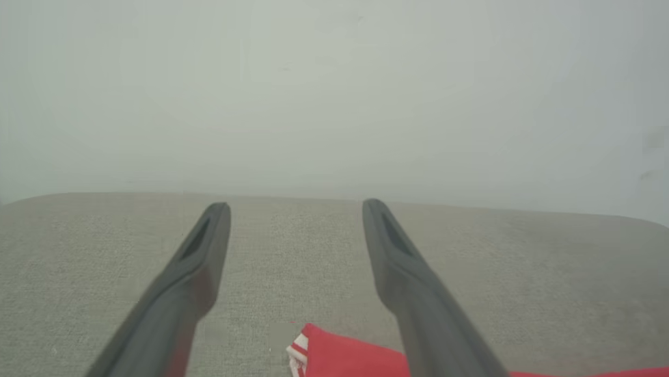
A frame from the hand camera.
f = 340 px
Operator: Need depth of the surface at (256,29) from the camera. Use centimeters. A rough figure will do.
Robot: 54 cm
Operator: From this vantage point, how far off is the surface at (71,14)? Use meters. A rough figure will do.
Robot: 0.48 m
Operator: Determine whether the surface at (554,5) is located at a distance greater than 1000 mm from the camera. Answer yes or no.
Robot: No
